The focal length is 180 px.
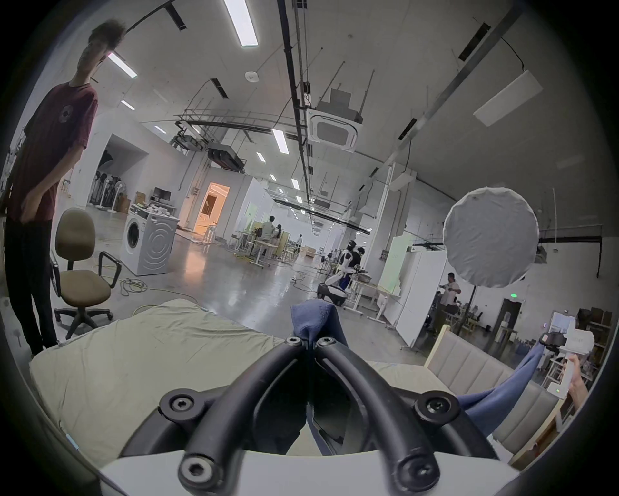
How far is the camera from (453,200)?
259.77 inches

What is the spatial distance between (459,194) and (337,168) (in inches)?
221.06

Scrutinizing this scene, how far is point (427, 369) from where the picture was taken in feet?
3.462

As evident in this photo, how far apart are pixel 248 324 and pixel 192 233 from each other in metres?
5.936

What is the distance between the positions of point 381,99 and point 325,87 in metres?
1.556

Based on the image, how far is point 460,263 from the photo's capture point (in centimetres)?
115.5

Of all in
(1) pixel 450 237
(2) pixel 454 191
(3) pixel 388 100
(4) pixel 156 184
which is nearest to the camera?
(1) pixel 450 237

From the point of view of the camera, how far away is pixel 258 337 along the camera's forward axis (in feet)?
3.287

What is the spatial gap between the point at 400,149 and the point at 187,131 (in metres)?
7.532

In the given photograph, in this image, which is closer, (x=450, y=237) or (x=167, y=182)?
(x=450, y=237)

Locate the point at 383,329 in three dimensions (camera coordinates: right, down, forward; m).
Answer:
(1.516, 1.653, 3.342)

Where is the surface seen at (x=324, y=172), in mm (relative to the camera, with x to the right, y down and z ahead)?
(677, -3580, 8192)

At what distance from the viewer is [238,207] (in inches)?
270.78

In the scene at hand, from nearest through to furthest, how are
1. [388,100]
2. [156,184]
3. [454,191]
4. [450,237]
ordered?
[450,237]
[388,100]
[156,184]
[454,191]

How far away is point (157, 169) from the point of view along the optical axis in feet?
15.944

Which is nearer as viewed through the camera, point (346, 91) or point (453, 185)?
point (346, 91)

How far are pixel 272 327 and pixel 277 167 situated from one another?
7.164 meters

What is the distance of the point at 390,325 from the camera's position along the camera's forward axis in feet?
11.713

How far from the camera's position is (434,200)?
21.848ft

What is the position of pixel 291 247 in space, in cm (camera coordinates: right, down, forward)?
(-74.9, -6.6, 752.1)

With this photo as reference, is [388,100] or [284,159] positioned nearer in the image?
[388,100]

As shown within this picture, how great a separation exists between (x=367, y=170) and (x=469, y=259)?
699.4 centimetres

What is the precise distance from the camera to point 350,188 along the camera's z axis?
821.9 cm
